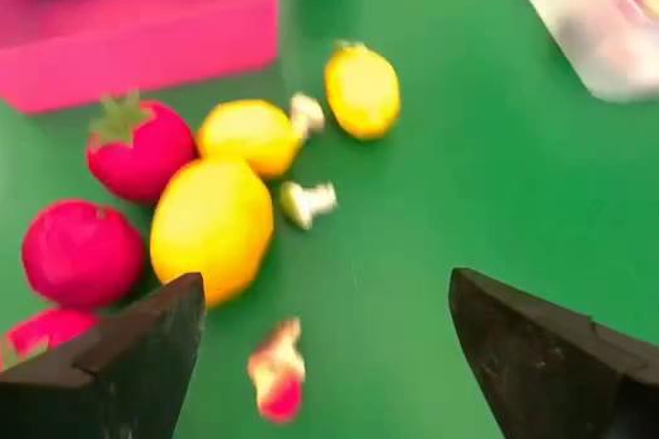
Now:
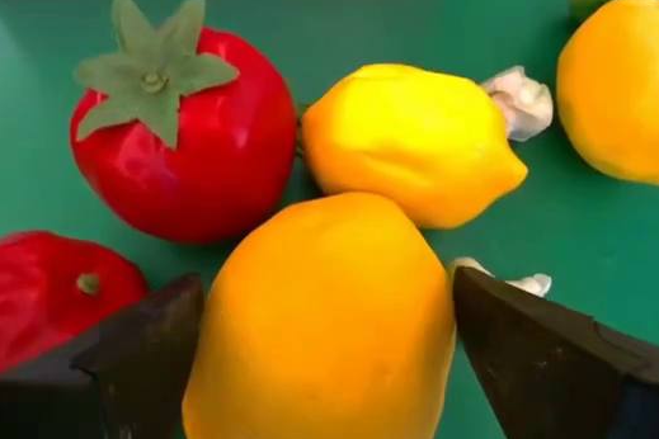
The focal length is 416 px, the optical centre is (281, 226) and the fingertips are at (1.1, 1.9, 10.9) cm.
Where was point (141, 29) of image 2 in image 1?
[113, 107]
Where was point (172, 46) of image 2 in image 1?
[126, 111]
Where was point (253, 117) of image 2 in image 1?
[165, 132]
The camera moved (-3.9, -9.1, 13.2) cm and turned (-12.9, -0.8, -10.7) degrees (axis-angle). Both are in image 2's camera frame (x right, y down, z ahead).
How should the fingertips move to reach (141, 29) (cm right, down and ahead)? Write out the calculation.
In image 1: (113, 107)
Lens distortion: too large to triangulate
Estimated depth ≈ 10.8 cm
Right of the camera = (x - centre x) × depth / focal length = (141 - 281) × 10.8 / 416 = -3.6 cm
Down from the camera = (y - centre y) × depth / focal length = (29 - 226) × 10.8 / 416 = -5.1 cm
From the fingertips = (right, down, depth) - fingertips = (-3.6, -5.1, 10.8) - (1.1, 1.9, 10.9) = (-4.7, -7.0, -0.1) cm
Is that point where the fingertips would close? no
